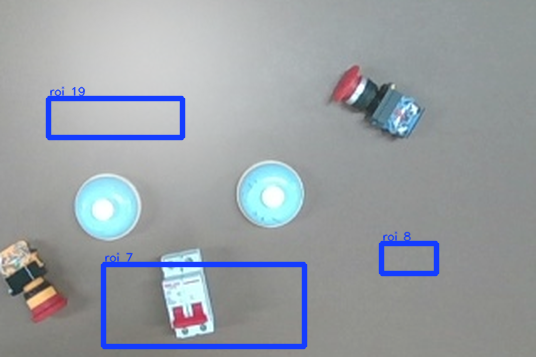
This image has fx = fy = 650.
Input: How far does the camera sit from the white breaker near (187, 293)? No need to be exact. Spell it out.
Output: five hundred eighty-six millimetres
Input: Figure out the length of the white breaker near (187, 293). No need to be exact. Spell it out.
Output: seventy-seven millimetres
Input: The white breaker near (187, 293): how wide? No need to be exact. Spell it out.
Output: forty-two millimetres
